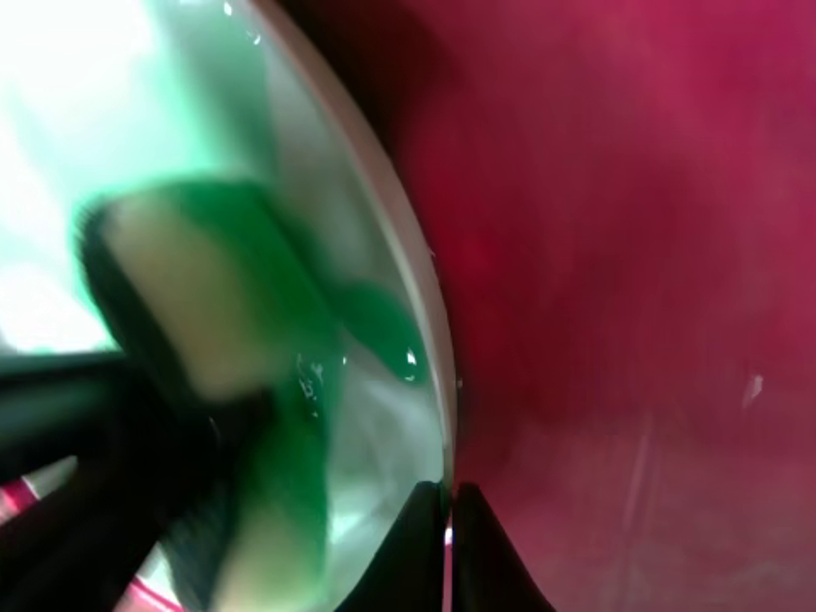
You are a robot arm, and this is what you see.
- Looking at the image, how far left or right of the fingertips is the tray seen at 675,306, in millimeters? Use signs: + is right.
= 35
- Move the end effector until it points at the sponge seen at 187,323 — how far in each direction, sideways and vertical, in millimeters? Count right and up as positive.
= (-47, 26)
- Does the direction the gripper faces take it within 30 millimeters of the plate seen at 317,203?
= no
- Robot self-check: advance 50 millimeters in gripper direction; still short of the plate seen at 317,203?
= no
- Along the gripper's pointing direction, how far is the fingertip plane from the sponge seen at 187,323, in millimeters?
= 17
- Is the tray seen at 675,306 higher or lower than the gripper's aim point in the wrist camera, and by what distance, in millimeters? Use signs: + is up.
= 35
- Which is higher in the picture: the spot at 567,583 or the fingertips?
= the fingertips
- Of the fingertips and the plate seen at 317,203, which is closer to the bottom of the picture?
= the fingertips
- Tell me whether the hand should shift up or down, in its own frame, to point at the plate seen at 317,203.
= up
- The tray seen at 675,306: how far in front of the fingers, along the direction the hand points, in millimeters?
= 6
